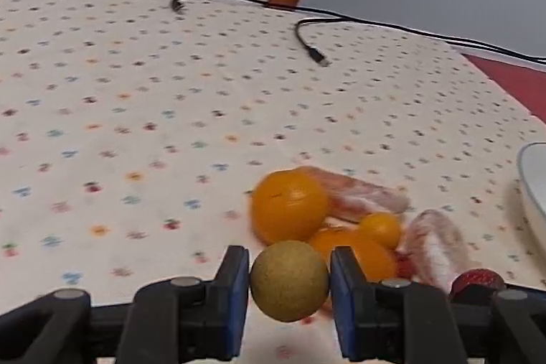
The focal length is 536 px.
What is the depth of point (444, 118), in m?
0.49
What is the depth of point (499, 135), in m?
0.50
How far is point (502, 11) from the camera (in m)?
1.18
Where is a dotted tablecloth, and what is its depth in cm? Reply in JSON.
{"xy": [11, 120], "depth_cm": 27.7}
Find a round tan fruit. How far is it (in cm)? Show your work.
Pixel: (289, 282)
Opposite edges: (289, 241), (289, 323)
Apparent span = 323 - 241 = 82 px
Actual span: about 2.3 cm
Distance = focal length * actual span / apparent span = 536 * 2.3 / 82 = 15.0 cm
